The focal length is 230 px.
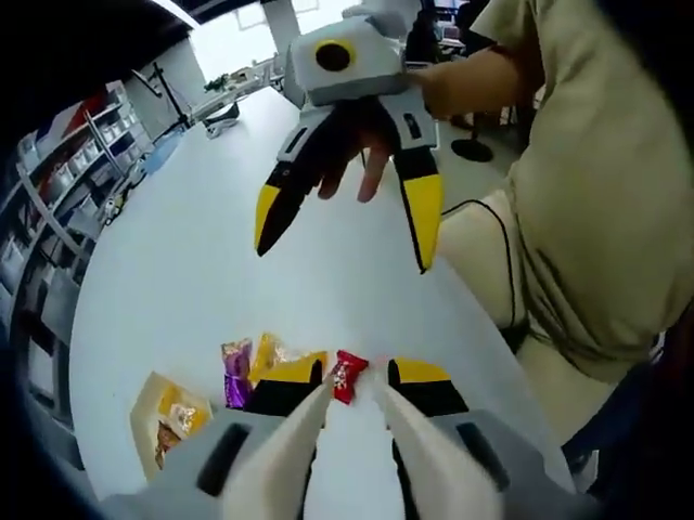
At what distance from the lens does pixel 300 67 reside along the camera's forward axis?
4.34 inches

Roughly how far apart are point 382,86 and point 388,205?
0.18 metres

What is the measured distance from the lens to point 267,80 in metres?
2.24

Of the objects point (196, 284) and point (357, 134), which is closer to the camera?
point (357, 134)

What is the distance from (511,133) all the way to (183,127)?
2.98 meters

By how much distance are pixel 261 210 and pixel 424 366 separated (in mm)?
129

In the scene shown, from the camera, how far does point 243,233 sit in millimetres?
314

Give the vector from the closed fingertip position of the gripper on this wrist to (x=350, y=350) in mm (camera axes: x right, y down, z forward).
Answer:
(2, 33, 74)

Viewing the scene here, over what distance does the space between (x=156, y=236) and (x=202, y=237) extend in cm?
20.0

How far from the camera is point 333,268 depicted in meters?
0.25

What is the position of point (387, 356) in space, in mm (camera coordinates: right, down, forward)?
(32, 86, 189)

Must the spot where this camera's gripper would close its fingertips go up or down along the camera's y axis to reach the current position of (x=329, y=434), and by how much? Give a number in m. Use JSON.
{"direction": "down", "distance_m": 0.102}

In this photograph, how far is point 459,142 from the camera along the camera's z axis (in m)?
1.56

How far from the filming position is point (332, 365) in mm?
193

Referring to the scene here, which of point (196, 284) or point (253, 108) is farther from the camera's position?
point (253, 108)

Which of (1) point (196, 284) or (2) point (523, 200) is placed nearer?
(2) point (523, 200)

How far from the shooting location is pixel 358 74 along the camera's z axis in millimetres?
112

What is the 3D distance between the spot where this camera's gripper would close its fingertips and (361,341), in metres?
0.08

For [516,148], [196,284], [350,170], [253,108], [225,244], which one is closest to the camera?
[196,284]

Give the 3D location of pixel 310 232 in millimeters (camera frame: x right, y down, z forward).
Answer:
(-52, -35, 288)

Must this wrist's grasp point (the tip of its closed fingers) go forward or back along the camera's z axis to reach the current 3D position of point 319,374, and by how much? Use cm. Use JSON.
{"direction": "back", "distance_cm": 3.0}

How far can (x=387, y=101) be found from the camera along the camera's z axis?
0.407 feet

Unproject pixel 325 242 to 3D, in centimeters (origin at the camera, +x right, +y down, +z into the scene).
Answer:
(-3.1, -2.1, 27.4)

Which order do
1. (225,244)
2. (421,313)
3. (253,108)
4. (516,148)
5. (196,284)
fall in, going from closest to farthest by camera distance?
1. (421,313)
2. (196,284)
3. (225,244)
4. (253,108)
5. (516,148)

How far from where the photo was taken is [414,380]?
81 mm

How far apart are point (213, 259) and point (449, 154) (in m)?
1.78

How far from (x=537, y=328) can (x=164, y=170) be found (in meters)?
1.25
